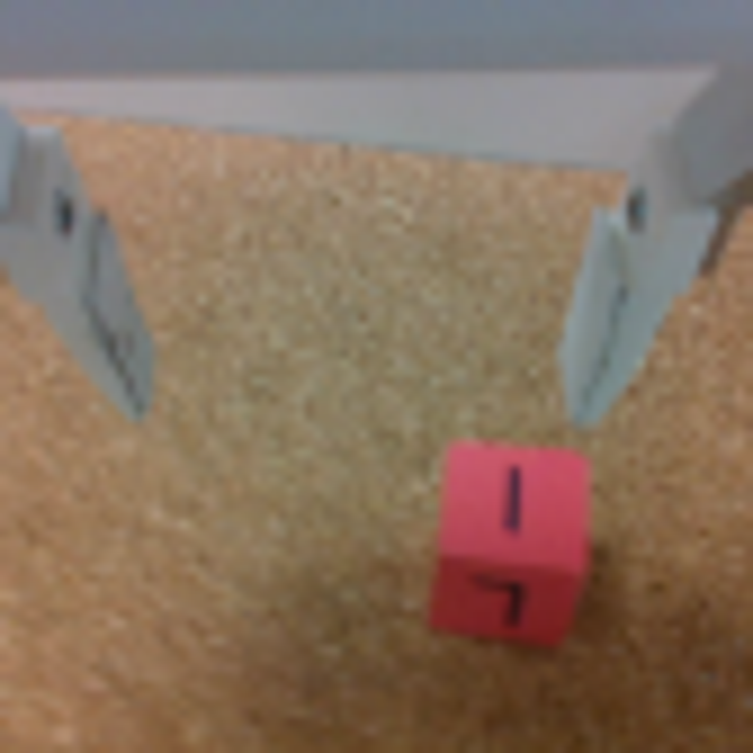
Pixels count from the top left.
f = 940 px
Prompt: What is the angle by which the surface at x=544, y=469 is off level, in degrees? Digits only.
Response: 1

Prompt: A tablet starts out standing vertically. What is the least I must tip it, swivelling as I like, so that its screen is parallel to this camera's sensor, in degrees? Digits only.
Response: 48

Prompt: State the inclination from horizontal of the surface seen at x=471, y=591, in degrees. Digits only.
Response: 84

